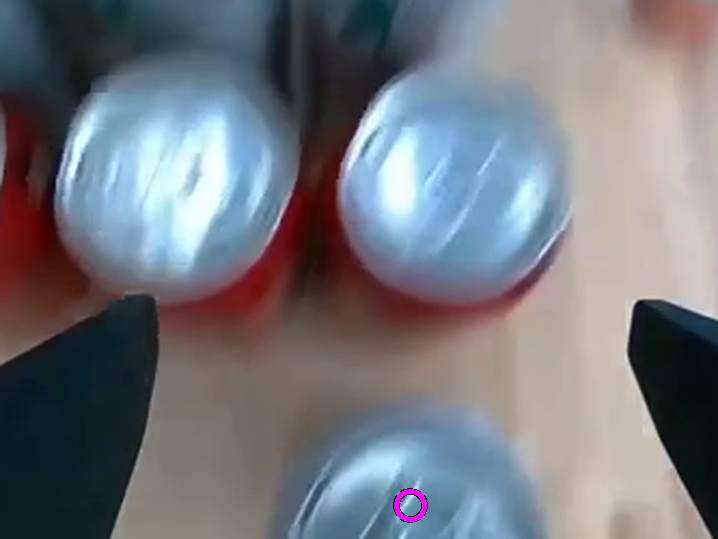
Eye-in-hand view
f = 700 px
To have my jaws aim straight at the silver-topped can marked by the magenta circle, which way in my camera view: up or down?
down
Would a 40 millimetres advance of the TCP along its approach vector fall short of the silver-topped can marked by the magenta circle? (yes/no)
no
